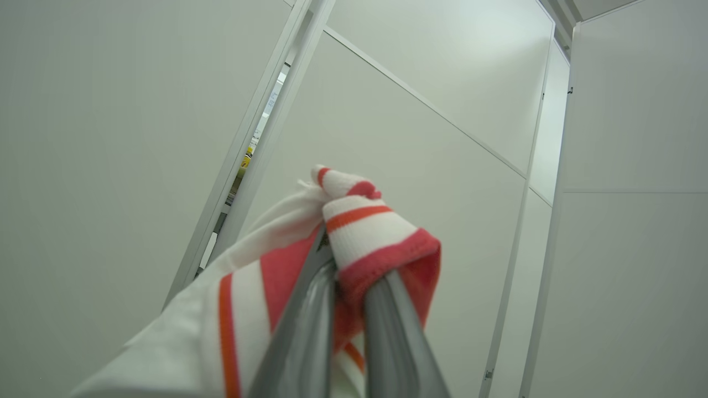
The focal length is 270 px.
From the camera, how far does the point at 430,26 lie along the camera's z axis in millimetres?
793

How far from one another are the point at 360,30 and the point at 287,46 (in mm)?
206

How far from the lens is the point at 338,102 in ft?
2.19

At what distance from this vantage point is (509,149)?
1.00m

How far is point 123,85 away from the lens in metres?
0.45

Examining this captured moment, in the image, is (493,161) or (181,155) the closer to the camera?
(181,155)

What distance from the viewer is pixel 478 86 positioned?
90.5cm

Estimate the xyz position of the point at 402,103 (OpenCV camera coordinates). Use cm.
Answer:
(14.7, -26.7, 75.8)

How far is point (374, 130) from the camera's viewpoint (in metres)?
0.72

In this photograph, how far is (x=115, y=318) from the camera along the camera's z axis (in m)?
0.45

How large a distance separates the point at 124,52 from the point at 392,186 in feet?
2.06

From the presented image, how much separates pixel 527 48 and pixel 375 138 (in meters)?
0.84

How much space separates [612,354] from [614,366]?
2.9 centimetres

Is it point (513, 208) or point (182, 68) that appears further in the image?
point (513, 208)

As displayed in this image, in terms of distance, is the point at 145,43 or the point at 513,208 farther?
the point at 513,208

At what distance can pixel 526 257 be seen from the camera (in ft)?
3.43

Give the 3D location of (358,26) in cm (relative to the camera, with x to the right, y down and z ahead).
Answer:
(1.9, -43.7, 67.8)
